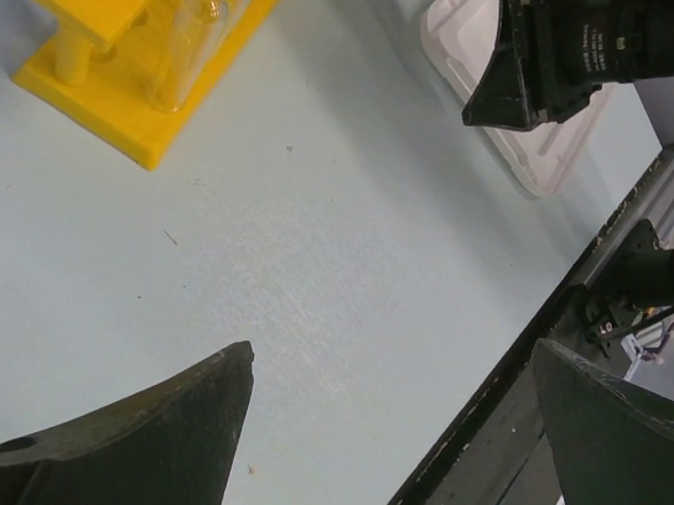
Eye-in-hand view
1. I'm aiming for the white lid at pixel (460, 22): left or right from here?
right
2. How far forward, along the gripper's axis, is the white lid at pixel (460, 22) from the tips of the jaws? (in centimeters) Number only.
39.6
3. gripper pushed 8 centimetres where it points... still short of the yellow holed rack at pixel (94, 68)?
yes
